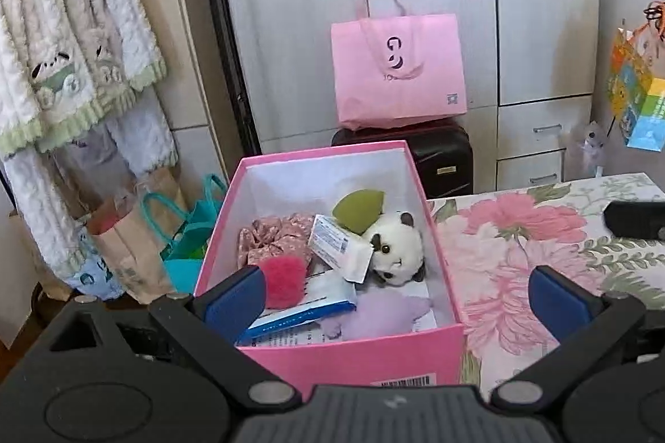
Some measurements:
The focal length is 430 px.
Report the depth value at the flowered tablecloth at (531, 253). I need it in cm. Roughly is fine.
approx. 48 cm

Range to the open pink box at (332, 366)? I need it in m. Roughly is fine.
approx. 0.27 m

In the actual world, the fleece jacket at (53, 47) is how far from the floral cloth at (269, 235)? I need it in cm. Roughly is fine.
approx. 71 cm

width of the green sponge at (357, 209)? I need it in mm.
approx. 52 mm

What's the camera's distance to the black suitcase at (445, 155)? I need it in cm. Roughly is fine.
approx. 101 cm

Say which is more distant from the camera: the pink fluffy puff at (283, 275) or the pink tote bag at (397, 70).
the pink tote bag

